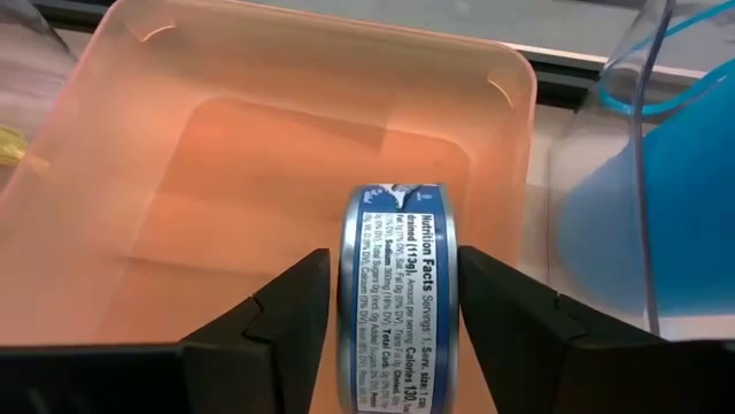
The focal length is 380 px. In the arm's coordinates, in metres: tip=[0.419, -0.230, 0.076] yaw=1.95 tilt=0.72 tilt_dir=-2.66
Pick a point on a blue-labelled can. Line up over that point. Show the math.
Blue-labelled can: pixel (399, 292)
Where the gripper would land: (401, 267)
Offset right in the image ≈ -0.001 m
Offset up in the image ≈ -0.008 m
Image right, in the arm's axes = (cos(yaw), sin(yaw)) = (cos(1.95), sin(1.95)) = (-0.370, 0.929)
Image up, in the arm's axes = (-sin(yaw), cos(yaw)) = (-0.929, -0.370)
Move = offset right × image right + offset up × image up = -0.001 × (-0.370, 0.929) + (-0.008) × (-0.929, -0.370) = (0.008, 0.002) m
Goal = tip + move = (0.419, -0.230) + (0.008, 0.002) = (0.427, -0.228) m
Length of the move = √(0.008² + 0.002²) = 0.008 m
Lined up before moving (within 0.02 m)? 0.008 < 0.02, so yes
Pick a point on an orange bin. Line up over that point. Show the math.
Orange bin: pixel (208, 151)
Where the gripper would land: (401, 267)
Offset right in the image ≈ -0.107 m
Offset up in the image ≈ 0.081 m
Image right, in the arm's axes = (cos(yaw), sin(yaw)) = (cos(1.95), sin(1.95)) = (-0.370, 0.929)
Image up, in the arm's axes = (-sin(yaw), cos(yaw)) = (-0.929, -0.370)
Move = offset right × image right + offset up × image up = -0.107 × (-0.370, 0.929) + 0.081 × (-0.929, -0.370) = (-0.036, -0.129) m
Goal = tip + move = (0.419, -0.230) + (-0.036, -0.129) = (0.383, -0.359) m
Length of the move = √((-0.036)² + (-0.129)²) = 0.134 m
Lined up before moving (within 0.02 m)? 0.134 ≥ 0.02, so no
